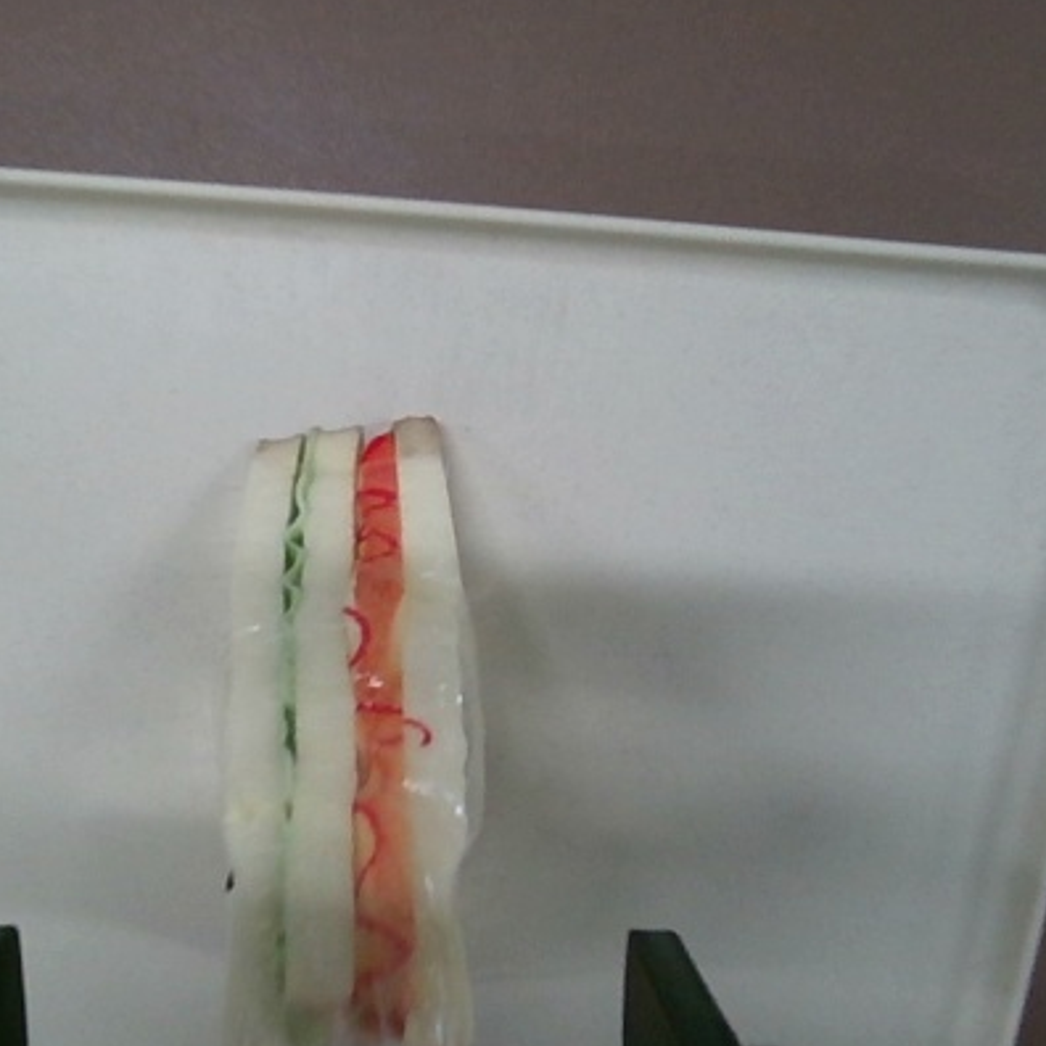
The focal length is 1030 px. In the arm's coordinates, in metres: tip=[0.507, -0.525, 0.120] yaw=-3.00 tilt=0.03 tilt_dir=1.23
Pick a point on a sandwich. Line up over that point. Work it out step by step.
Sandwich: pixel (347, 762)
Where the gripper would land: (344, 870)
Offset right in the image ≈ 0.000 m
Offset up in the image ≈ 0.016 m
Image right, in the arm's axes = (cos(yaw), sin(yaw)) = (cos(-3.00), sin(-3.00)) = (-0.990, -0.141)
Image up, in the arm's axes = (-sin(yaw), cos(yaw)) = (0.141, -0.990)
Move = offset right × image right + offset up × image up = 0.000 × (-0.990, -0.141) + 0.016 × (0.141, -0.990) = (0.002, -0.016) m
Goal = tip + move = (0.507, -0.525) + (0.002, -0.016) = (0.509, -0.541) m
Distance to move = √(0.002² + (-0.016)²) = 0.016 m
Lined up before the move (within 0.02 m)? 0.016 < 0.02, so yes
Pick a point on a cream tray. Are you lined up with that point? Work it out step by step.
Cream tray: pixel (825, 629)
Where the gripper would land: (344, 870)
Offset right in the image ≈ 0.121 m
Offset up in the image ≈ 0.026 m
Image right, in the arm's axes = (cos(yaw), sin(yaw)) = (cos(-3.00), sin(-3.00)) = (-0.990, -0.141)
Image up, in the arm's axes = (-sin(yaw), cos(yaw)) = (0.141, -0.990)
Move = offset right × image right + offset up × image up = 0.121 × (-0.990, -0.141) + 0.026 × (0.141, -0.990) = (-0.116, -0.043) m
Goal = tip + move = (0.507, -0.525) + (-0.116, -0.043) = (0.391, -0.568) m
Distance to move = √((-0.116)² + (-0.043)²) = 0.124 m
Lined up (within 0.02 m)? 0.124 ≥ 0.02, so no
